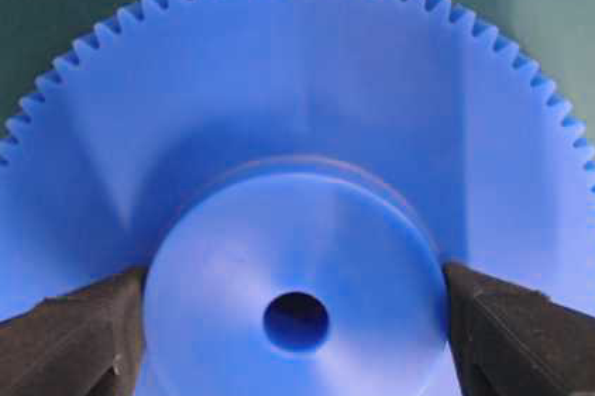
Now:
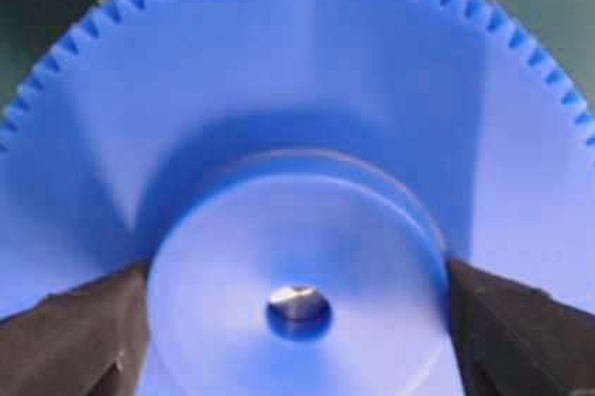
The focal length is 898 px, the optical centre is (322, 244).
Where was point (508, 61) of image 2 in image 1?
moved
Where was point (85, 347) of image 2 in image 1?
on the gripper
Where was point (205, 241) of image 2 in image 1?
moved
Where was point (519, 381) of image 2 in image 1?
on the gripper
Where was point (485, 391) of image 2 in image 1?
on the gripper
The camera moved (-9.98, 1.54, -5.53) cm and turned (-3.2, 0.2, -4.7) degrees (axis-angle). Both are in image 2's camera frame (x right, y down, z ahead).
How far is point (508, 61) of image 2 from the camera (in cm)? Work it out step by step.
Same point in image 1: it moved, so can't triangulate
Depth by eye ≈ 15.3 cm
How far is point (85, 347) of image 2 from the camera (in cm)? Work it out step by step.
Same point in image 1: it moves with the camera, so can't triangulate
Depth by eye ≈ 13.2 cm
